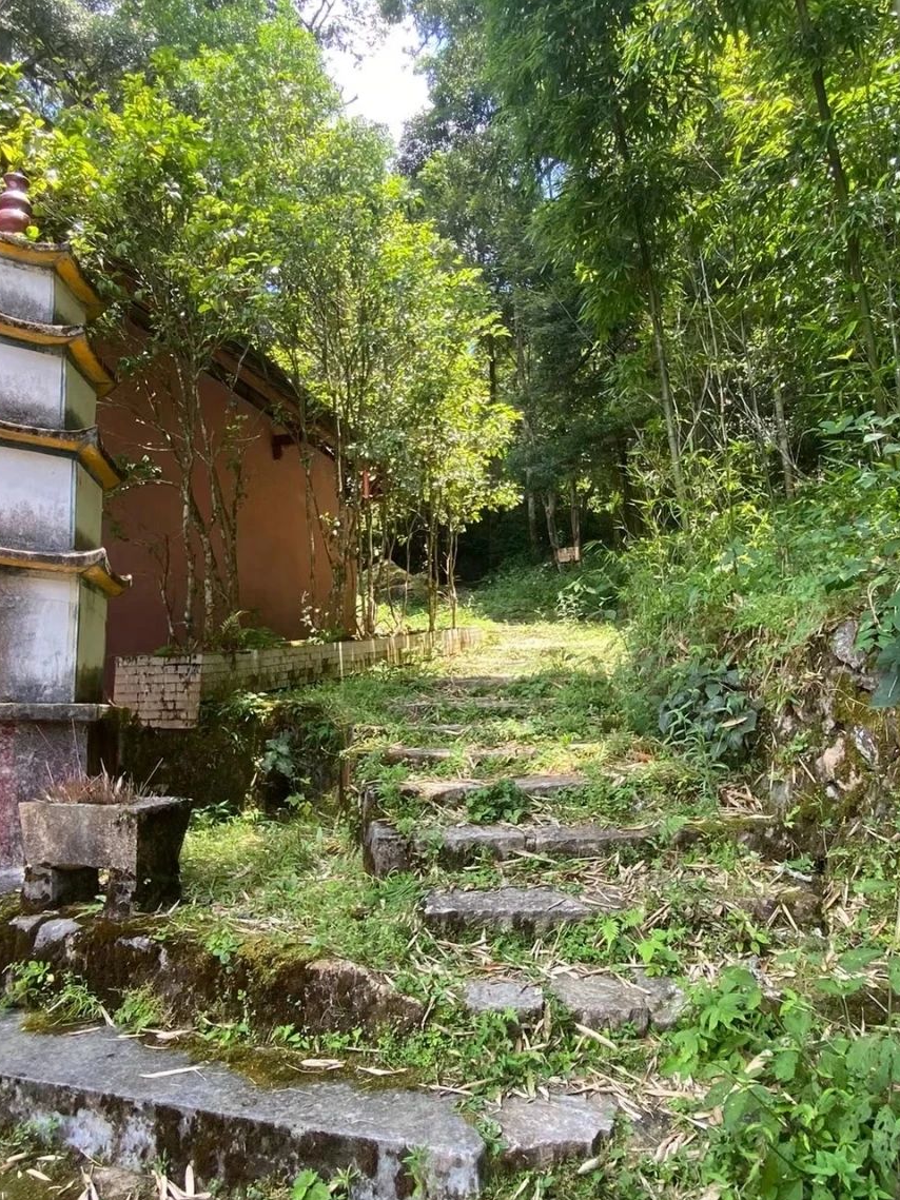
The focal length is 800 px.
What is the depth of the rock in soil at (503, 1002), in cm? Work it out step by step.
Opposite edges: (462, 991), (544, 1005)
Actual size ≈ 20.3 cm
Apparent size = √((544 - 462)² + (1005 - 991)²) = 83 px
Depth = focal length · actual size / apparent size = 800 · 20.3 / 83 = 195.7 cm
